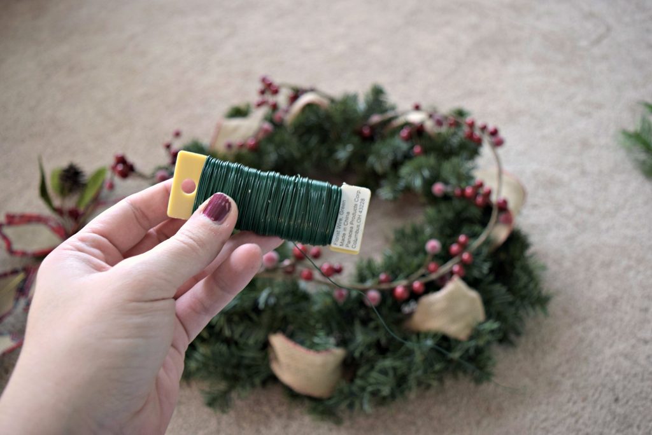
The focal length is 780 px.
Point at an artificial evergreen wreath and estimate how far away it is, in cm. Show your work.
Location: (394, 282)
Opposite edges: (321, 413), (417, 105)
Apparent size = √((417 − 321)² + (413 − 105)²) = 323 px
Actual size ≈ 40.3 cm
Depth = focal length × actual size / apparent size = 780 × 40.3 / 323 = 97.3 cm
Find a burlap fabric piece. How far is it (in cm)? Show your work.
Location: (305, 366)
Opposite edges: (269, 350), (338, 381)
Apparent size = √((338 − 269)² + (381 − 350)²) = 76 px
Actual size ≈ 8.9 cm
Depth = focal length × actual size / apparent size = 780 × 8.9 / 76 = 91.3 cm
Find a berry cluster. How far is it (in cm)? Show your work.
Location: (298, 257)
Opposite edges: (263, 259), (343, 268)
Apparent size = √((343 − 263)² + (268 − 259)²) = 81 px
Actual size ≈ 10.0 cm
Depth = focal length × actual size / apparent size = 780 × 10.0 / 81 = 96.3 cm
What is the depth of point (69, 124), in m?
1.300
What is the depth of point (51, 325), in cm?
69.3
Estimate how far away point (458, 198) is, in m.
1.031
